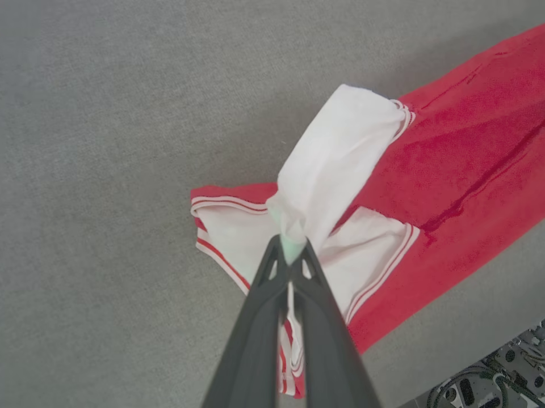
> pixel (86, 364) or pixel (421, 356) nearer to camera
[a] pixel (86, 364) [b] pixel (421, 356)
[a] pixel (86, 364)
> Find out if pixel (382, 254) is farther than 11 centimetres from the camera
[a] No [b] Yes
[b] Yes
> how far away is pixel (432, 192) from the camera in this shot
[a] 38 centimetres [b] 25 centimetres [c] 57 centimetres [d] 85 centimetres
[b] 25 centimetres
